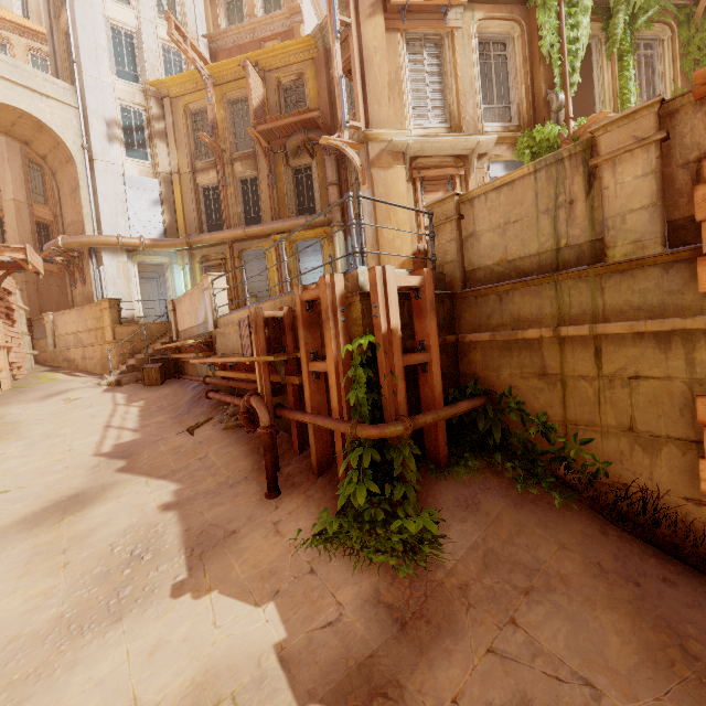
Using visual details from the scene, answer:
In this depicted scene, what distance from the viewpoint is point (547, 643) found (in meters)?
2.84

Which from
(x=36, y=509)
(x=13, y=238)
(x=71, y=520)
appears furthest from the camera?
(x=13, y=238)

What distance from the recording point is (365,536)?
3.92 metres

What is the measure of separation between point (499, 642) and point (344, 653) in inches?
49.9

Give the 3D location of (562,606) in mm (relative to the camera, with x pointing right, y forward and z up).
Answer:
(1839, 3105, -2227)

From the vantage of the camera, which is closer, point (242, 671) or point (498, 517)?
point (242, 671)

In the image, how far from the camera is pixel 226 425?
286 inches

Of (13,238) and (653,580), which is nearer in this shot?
(653,580)

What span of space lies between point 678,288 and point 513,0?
12084 millimetres

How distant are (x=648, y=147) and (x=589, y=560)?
13.7ft

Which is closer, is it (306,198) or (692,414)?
(692,414)

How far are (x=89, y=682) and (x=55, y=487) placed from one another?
4.34 m

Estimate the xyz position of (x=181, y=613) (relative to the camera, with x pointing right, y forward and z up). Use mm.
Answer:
(-1654, 3404, -2516)

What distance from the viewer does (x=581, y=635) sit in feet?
9.43

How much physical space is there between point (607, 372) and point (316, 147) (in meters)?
17.2

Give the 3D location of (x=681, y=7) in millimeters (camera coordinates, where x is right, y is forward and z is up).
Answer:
(10408, 11195, 10968)

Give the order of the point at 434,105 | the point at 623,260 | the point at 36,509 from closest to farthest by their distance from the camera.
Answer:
the point at 623,260, the point at 36,509, the point at 434,105

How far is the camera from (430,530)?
388 cm

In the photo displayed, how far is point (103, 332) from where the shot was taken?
15.8 m

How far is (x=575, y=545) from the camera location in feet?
12.0

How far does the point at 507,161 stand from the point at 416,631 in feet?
39.5

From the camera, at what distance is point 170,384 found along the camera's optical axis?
458 inches

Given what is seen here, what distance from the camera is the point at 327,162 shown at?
15.8 m
